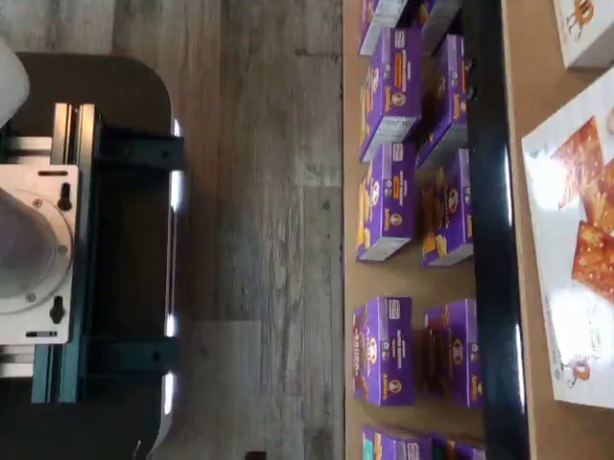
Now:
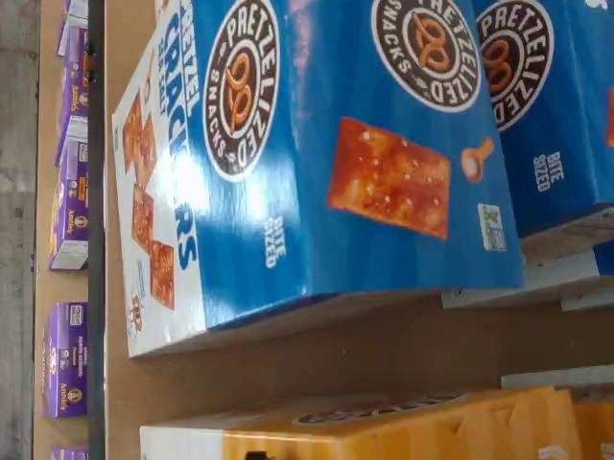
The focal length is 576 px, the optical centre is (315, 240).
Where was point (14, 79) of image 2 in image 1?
[320, 80]
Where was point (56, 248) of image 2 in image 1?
[369, 242]
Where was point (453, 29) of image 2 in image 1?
out of view
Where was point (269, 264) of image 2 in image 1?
out of view
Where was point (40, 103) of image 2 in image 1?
[345, 102]
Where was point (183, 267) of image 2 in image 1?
out of view
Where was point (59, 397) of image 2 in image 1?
[381, 387]
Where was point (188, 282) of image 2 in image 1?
out of view
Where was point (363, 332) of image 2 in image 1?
out of view
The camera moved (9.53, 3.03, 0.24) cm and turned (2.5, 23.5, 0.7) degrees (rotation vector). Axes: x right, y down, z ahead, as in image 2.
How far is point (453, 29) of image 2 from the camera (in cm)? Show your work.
In image 1: out of view, so can't triangulate
Depth by eye ≈ 17.3 cm
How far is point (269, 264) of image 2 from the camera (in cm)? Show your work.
In image 1: out of view, so can't triangulate
Depth by eye ≈ 15.5 cm
